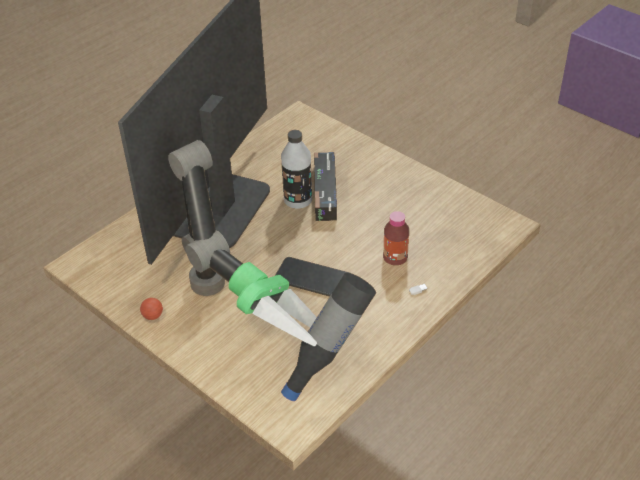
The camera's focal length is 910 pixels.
Depth estimate for the bottle @ (396, 239), please. No need to be exact. Answer in a sentence.

Its depth is about 1.8 m.

What's the distance from my viewpoint to the phone @ (310, 275)? No need to be exact. Tell me briefly.

Somewhere near 1.8 m.

Say the depth of the spot at (355, 343). No need to be exact. Tell me briefly.

Maybe 1.7 m.

Depth reading at the spot at (223, 224)? No need to be exact. Answer in a sentence.

It's 1.9 m away.

Is the spot at (85, 389) more than 4 m from where the picture was taken? Answer yes or no.

no

need distance the spot at (223, 193) to the bottle @ (396, 239)
No need to be exact. Tell me briefly.

Looks like 0.4 m.

The spot at (57, 250) — depth? No need to be exact. Tell me briefly.

Depth: 2.8 m.

